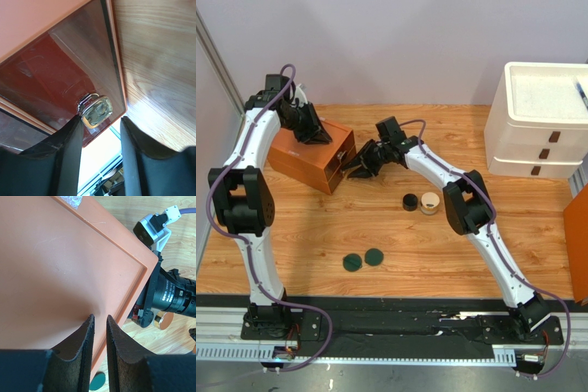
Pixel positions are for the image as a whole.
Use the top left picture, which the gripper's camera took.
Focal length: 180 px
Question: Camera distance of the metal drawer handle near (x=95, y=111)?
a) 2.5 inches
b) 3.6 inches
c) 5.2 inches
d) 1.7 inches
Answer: c) 5.2 inches

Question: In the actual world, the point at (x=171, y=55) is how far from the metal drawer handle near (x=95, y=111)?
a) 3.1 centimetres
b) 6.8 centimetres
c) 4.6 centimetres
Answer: b) 6.8 centimetres

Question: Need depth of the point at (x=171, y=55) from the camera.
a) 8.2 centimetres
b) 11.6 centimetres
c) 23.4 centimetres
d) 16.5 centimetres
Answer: a) 8.2 centimetres

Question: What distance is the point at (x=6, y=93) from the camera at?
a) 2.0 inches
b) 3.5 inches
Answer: b) 3.5 inches

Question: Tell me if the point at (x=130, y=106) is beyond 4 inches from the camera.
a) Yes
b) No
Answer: a) Yes

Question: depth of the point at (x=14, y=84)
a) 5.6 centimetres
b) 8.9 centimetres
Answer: b) 8.9 centimetres

